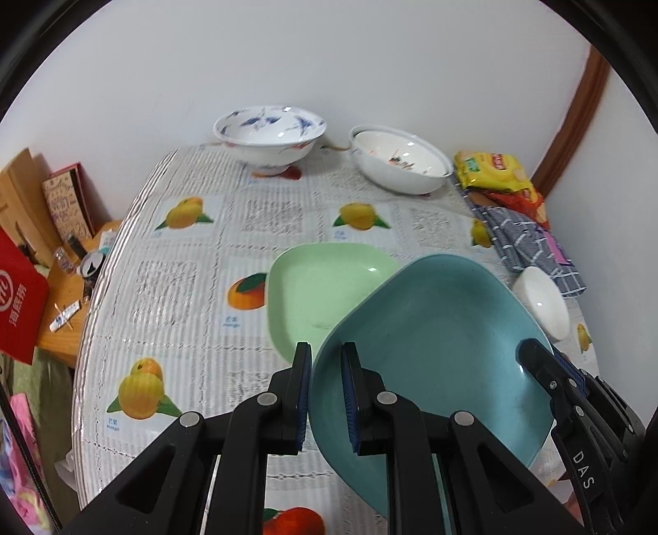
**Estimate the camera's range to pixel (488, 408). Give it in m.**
0.120 m

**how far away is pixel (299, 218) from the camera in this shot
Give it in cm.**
33.2 cm

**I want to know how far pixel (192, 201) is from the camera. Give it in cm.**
32.2 cm

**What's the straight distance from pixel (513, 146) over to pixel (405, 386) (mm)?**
715 mm

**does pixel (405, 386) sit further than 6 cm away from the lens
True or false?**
true

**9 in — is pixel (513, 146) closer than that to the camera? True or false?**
false

